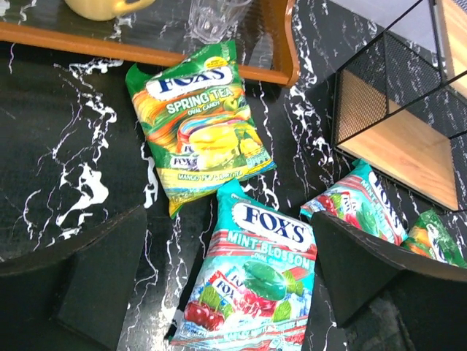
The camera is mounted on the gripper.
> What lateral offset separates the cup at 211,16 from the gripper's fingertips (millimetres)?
left 25
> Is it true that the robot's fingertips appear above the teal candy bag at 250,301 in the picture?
yes
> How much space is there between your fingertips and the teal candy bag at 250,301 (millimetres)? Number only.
142
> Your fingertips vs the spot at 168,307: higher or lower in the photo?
higher
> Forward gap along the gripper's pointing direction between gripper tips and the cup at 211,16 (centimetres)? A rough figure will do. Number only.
26
